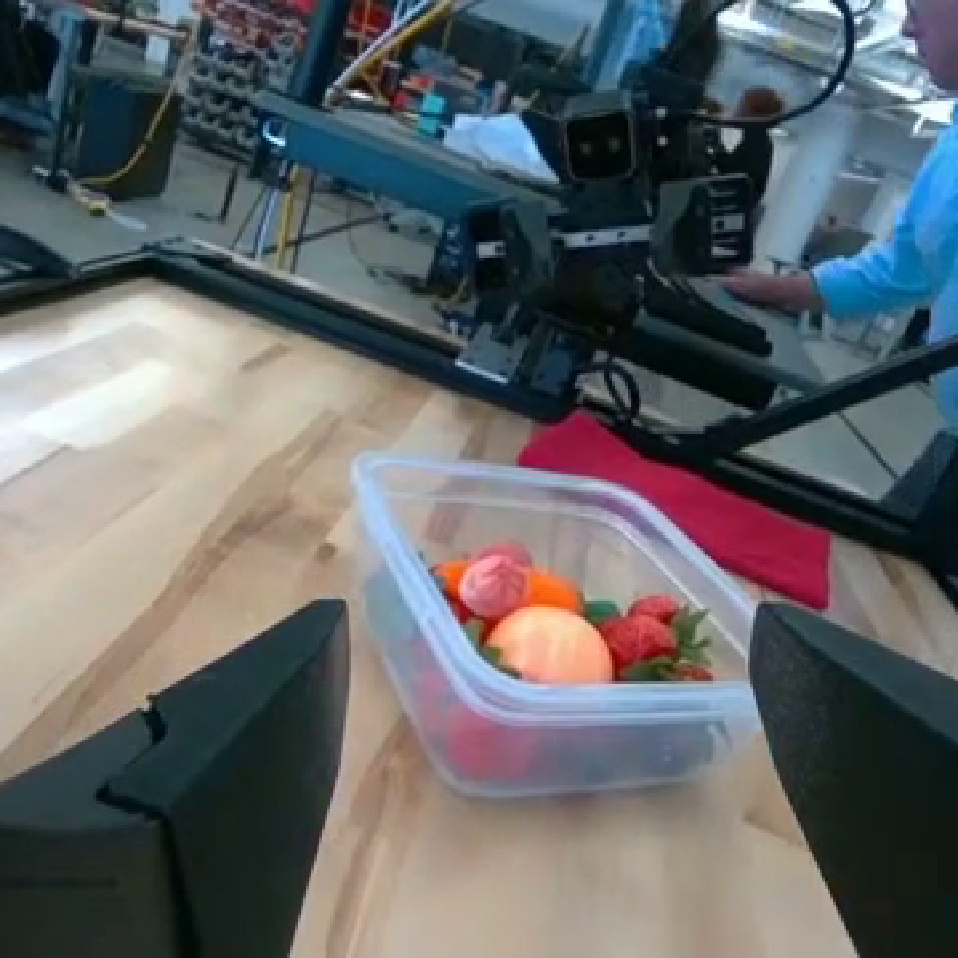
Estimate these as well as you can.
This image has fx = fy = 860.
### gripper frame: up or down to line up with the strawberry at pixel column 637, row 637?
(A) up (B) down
B

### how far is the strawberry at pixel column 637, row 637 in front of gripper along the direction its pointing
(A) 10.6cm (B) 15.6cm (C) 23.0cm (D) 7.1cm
C

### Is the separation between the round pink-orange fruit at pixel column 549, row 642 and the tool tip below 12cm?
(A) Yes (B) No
B

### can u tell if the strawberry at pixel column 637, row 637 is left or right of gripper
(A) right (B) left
A

